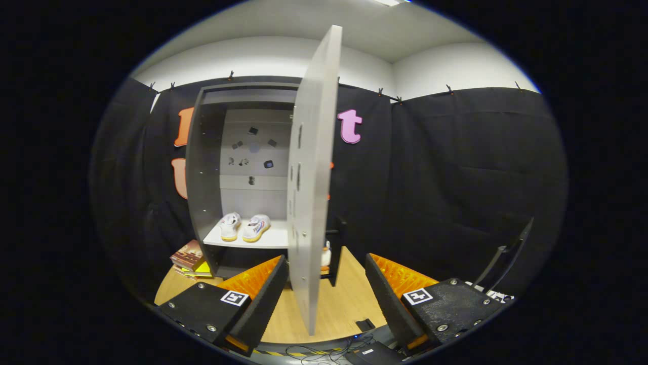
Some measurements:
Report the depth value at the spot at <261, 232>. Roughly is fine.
56 cm.

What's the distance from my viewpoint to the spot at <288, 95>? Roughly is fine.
42 cm.

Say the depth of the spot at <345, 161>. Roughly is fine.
100 cm.

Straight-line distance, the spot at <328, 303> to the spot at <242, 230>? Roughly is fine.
49 cm.

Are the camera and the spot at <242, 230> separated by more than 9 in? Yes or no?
Yes.

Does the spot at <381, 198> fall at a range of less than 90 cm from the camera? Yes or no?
No.

